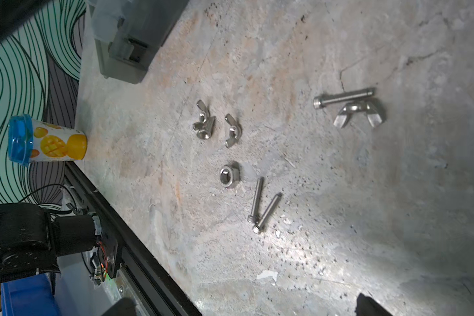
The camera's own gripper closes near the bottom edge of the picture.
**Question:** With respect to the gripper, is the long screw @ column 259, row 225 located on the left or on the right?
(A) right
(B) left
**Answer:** A

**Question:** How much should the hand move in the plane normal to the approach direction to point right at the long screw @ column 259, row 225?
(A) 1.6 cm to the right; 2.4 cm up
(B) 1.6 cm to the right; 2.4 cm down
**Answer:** B

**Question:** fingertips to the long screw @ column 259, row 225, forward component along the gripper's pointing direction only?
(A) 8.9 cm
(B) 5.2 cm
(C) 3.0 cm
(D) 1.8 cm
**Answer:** A

